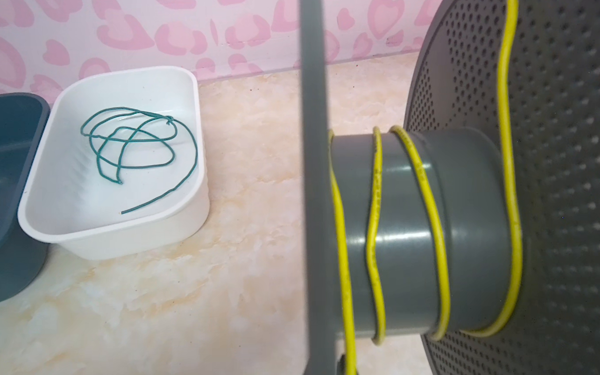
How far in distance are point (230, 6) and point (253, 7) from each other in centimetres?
3.5

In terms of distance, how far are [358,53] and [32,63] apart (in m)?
0.53

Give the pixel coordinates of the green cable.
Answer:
(135,153)

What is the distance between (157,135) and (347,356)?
43.8 centimetres

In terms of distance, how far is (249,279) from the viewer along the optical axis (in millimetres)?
313

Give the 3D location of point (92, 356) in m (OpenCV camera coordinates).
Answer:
(-0.184, 0.142, 0.278)

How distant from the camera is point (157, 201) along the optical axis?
0.37 meters

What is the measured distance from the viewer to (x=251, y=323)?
0.29 metres

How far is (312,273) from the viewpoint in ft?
0.21

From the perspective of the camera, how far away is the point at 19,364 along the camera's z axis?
27.8 centimetres

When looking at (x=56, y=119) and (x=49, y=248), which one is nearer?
(x=49, y=248)

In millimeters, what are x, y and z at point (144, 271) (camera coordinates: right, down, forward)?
(-161, 83, 325)

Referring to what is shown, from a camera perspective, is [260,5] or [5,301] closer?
[5,301]

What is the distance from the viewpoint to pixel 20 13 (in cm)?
44.7

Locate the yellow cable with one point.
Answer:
(373, 231)

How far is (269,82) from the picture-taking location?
0.53m

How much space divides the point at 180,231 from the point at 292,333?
151 mm

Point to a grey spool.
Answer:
(412,232)

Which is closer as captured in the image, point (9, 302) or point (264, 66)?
point (9, 302)

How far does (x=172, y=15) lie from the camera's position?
48.6 centimetres
